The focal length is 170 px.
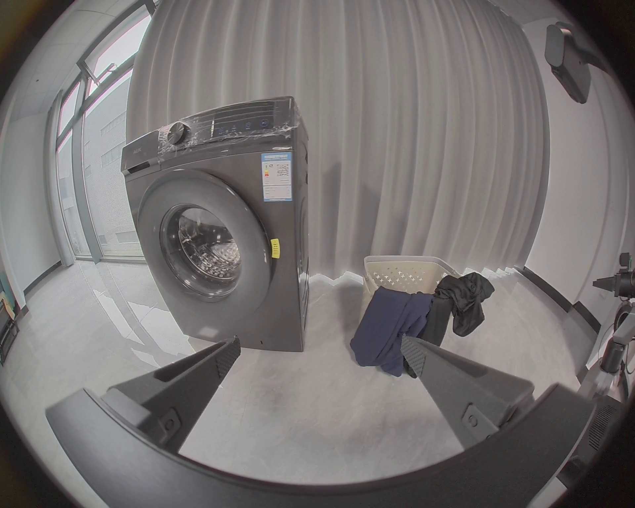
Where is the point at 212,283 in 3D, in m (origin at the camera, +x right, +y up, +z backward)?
(-0.375, -0.107, -0.559)

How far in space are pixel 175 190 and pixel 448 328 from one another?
1261mm

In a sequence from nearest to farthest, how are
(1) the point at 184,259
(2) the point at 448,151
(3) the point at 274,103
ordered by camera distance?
(3) the point at 274,103 → (1) the point at 184,259 → (2) the point at 448,151

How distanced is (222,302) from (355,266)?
33.81 inches

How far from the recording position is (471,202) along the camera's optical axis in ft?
2.95

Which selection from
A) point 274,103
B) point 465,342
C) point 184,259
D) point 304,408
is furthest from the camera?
point 465,342

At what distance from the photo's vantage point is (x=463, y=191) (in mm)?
845

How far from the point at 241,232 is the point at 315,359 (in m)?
0.57

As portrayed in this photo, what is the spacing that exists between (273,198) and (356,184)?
69.6cm

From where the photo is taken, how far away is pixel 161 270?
46.6 cm

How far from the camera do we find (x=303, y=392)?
0.51 m

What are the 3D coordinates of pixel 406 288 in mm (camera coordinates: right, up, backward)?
(424, -163, -756)

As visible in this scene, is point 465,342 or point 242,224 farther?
point 465,342

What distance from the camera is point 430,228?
0.97 meters

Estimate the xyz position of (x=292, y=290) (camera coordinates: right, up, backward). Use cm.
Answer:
(-7.3, -10.7, -50.0)

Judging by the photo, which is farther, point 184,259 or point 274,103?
point 184,259

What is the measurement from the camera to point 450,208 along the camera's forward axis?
934 mm

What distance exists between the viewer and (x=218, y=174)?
35.9cm

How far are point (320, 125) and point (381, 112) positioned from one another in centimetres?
33.0

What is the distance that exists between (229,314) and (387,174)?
0.98 m

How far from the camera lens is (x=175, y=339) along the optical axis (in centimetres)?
64.6

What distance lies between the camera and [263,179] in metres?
0.36

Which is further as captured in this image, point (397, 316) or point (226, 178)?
point (397, 316)
